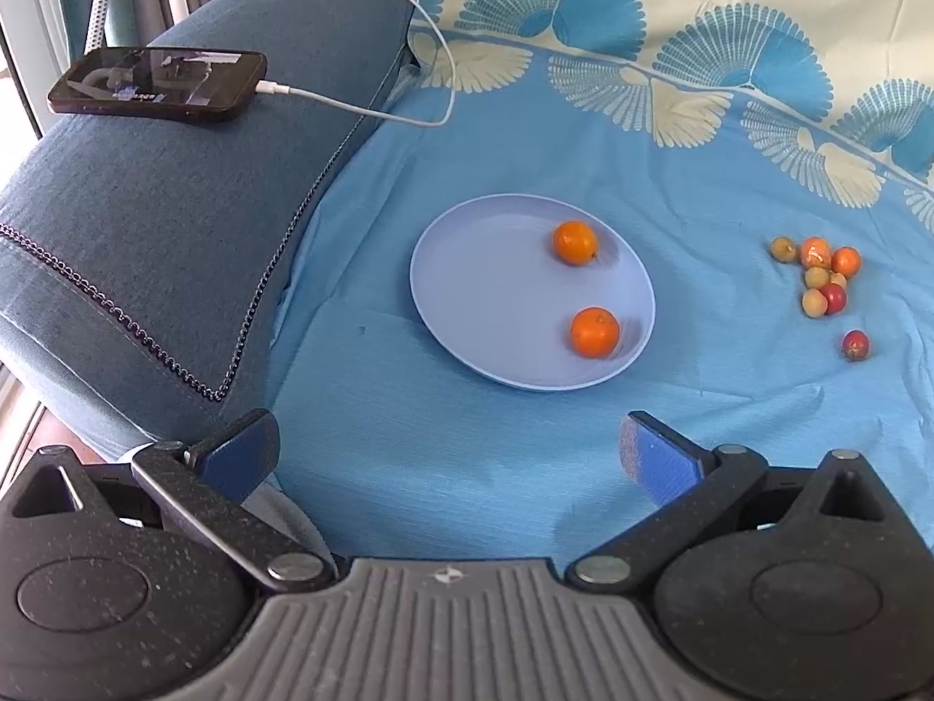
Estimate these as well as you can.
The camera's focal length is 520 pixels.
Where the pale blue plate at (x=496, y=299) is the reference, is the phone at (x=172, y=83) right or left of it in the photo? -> left
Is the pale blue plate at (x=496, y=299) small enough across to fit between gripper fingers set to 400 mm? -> yes
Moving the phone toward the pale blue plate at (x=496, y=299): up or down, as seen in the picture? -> down
